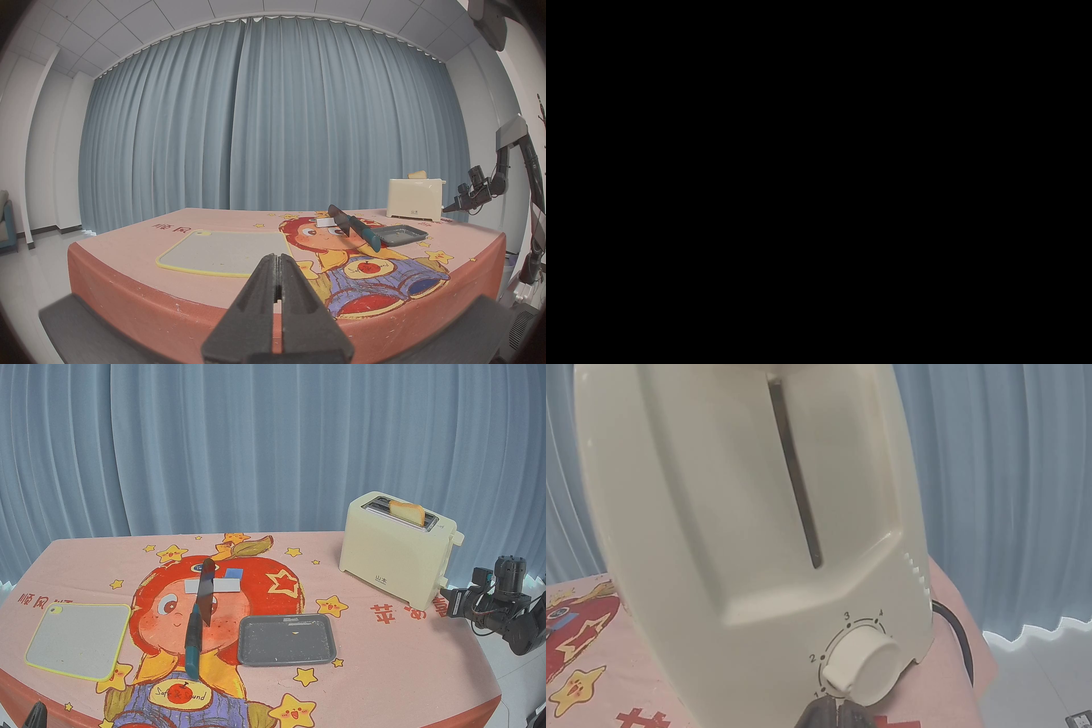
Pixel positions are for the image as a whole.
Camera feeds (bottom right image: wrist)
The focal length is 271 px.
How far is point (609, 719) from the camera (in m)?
0.131
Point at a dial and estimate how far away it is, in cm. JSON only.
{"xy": [856, 659], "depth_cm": 8.9}
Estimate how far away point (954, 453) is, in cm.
76.8
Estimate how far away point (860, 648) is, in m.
0.092
